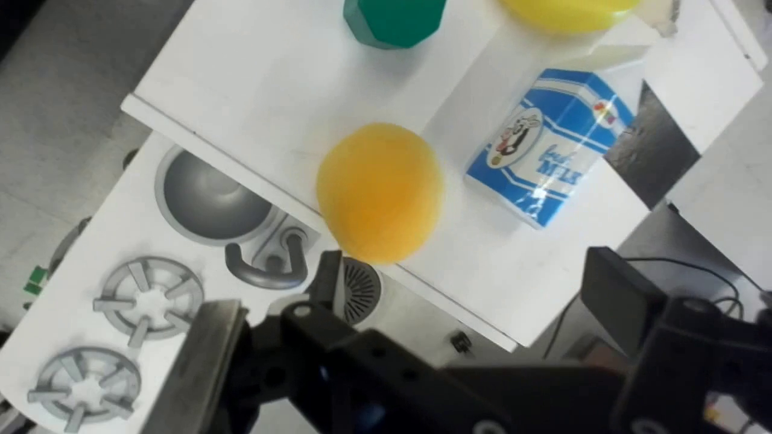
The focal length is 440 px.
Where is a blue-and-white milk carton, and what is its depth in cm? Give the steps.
Location: (550, 147)
Edges: (502, 200), (629, 46)
Span in pixels = sqrt((629 - 502)**2 + (200 - 46)**2) = 200 px
Physical span ~ 10.9 cm
Depth = focal length * physical span / span in pixels = 440 * 10.9 / 200 = 24.0 cm
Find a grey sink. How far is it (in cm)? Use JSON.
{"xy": [202, 183], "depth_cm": 63.0}
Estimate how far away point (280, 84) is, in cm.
22.1
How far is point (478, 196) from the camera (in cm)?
26.8
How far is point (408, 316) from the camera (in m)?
1.046
